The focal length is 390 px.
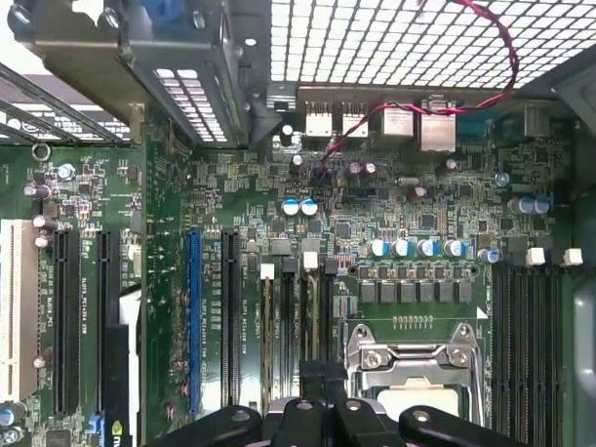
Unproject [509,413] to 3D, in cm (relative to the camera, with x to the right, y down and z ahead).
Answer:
(11.4, 10.2, 20.5)

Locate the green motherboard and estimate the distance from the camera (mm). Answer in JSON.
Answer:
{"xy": [415, 184], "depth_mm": 204}

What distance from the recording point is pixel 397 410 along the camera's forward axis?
0.195 metres

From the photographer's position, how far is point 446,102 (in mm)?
181

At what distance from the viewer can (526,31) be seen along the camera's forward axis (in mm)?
125

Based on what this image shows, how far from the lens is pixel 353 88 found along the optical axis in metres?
0.170

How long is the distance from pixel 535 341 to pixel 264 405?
14.7cm

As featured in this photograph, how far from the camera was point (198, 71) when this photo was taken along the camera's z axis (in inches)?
4.23

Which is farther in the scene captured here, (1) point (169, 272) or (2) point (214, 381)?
(2) point (214, 381)

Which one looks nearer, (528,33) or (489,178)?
(528,33)

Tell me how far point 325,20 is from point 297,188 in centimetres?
9.6

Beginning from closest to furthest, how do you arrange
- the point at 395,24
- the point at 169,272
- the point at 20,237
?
the point at 395,24, the point at 169,272, the point at 20,237

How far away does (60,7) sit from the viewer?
0.089m

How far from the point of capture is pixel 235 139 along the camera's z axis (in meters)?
0.186

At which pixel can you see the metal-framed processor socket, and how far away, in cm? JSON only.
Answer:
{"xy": [415, 366], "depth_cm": 19.9}

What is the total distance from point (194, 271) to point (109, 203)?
0.186ft

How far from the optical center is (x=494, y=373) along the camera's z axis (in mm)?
206

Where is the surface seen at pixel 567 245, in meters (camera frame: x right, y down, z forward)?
(0.149, 0.012, 0.212)

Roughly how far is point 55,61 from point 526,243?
0.218m
